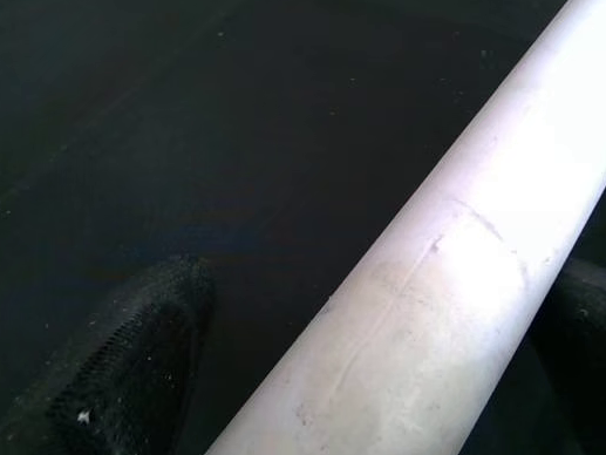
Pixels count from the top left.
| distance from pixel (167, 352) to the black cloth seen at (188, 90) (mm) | 126 |
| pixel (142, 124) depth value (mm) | 176 |
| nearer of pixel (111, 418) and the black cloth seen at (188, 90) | pixel (111, 418) |
